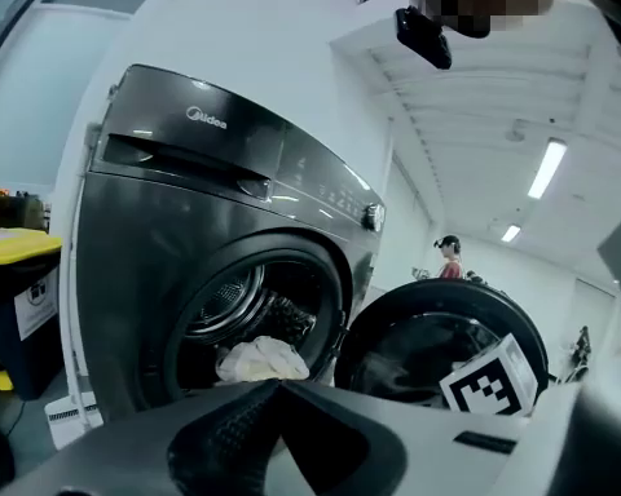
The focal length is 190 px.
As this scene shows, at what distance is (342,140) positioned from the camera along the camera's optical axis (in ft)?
4.986

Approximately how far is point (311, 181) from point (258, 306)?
638 millimetres

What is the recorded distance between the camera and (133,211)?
145 mm

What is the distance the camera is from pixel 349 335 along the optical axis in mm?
461

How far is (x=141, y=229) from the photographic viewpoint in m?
0.152

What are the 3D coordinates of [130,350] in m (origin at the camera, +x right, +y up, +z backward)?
(-0.209, -0.114, -0.148)

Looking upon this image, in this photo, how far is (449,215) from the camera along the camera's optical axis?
4801mm

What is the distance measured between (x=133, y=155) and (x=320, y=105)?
150.1cm

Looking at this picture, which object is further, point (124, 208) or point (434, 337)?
point (434, 337)

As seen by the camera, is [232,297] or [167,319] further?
[232,297]

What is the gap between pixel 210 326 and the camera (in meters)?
0.681

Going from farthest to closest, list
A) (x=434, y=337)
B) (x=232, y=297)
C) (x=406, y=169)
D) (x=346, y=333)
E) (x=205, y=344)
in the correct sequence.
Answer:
1. (x=406, y=169)
2. (x=232, y=297)
3. (x=205, y=344)
4. (x=346, y=333)
5. (x=434, y=337)

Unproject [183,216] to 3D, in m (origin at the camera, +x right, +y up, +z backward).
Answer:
(-0.130, 0.038, -0.179)

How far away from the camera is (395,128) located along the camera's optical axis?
2198 millimetres

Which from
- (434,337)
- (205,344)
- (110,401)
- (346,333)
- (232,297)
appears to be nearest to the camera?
(110,401)

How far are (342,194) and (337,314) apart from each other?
0.925 ft

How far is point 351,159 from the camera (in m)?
1.646

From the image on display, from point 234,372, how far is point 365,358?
311 millimetres

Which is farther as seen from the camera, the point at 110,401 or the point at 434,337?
the point at 434,337

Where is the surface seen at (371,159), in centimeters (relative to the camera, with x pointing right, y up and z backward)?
(61.5, 88.0, -190.5)

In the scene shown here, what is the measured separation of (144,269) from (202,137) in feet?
0.507

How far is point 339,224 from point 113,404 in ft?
1.508

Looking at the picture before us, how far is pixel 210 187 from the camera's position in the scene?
0.195 m
